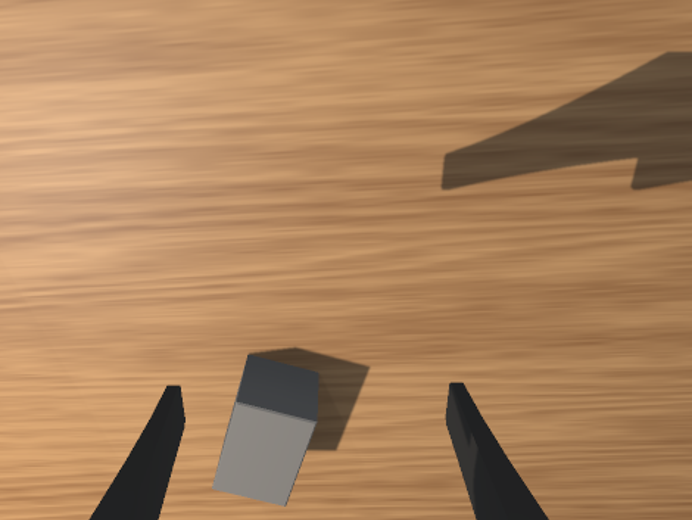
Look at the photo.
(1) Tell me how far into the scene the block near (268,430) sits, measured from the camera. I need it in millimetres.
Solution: 281
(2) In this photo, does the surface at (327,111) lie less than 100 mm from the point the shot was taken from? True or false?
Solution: false
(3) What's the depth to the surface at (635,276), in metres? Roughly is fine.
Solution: 0.30
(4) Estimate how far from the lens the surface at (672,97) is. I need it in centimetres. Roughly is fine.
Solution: 27
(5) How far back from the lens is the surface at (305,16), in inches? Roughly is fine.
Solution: 10
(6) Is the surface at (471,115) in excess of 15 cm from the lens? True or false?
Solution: true
